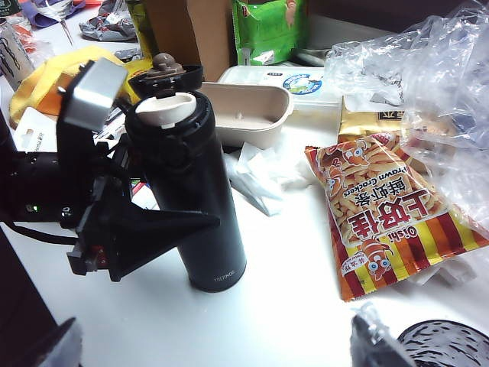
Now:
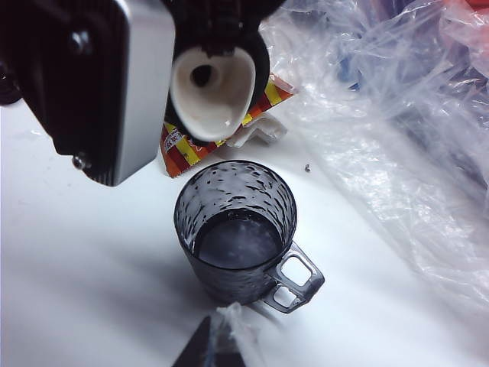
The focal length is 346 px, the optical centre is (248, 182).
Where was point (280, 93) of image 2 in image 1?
[476, 238]
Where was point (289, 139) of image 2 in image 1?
[476, 284]
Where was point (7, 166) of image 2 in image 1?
hidden
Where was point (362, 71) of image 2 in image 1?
out of view
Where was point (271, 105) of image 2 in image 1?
[465, 249]
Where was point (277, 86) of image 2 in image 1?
[473, 230]
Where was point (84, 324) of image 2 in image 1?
out of view
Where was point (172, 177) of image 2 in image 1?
[344, 300]
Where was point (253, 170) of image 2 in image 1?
[468, 335]
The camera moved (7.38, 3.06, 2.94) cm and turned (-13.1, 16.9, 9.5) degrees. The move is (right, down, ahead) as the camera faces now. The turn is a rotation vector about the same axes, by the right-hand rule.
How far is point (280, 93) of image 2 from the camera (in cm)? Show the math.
Same point in image 1: (476, 238)
Lens distortion: small
With the camera's turn undone = (476, 238) rotated by (13.1, -16.9, -9.5) degrees = (350, 130)
Disparity in x = 350 - 280 = 70 px
Pixels from centre = 350 - 248 = 102 px
Depth = (focal length * move right - pixels from centre * move ahead) / disparity = (346 * 7.38 - 102 * 2.94) / 70 = (2553.48 - 299.88) / 70 = 2253.6 / 70 = 32.2 cm
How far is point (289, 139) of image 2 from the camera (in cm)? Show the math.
Same point in image 1: (476, 284)
Lens distortion: small
With the camera's turn undone = (476, 284) rotated by (13.1, -16.9, -9.5) degrees = (352, 169)
Disparity in x = 352 - 289 = 63 px
Pixels from centre = 352 - 248 = 104 px
Depth = (focal length * move right - pixels from centre * move ahead) / disparity = (346 * 7.38 - 104 * 2.94) / 63 = (2553.48 - 305.76) / 63 = 2247.72 / 63 = 35.7 cm
